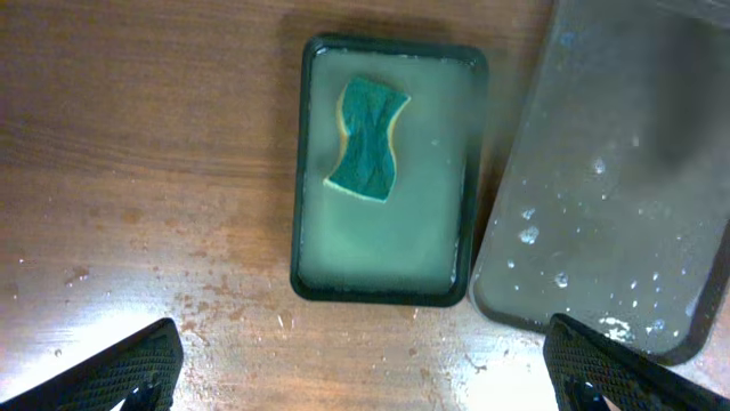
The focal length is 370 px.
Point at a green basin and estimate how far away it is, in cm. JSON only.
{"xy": [382, 251], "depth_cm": 42.1}
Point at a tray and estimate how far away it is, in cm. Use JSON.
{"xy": [617, 171], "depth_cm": 42.9}
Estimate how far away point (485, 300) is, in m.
0.43
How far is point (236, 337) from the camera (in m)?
0.42
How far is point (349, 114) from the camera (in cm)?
38.6
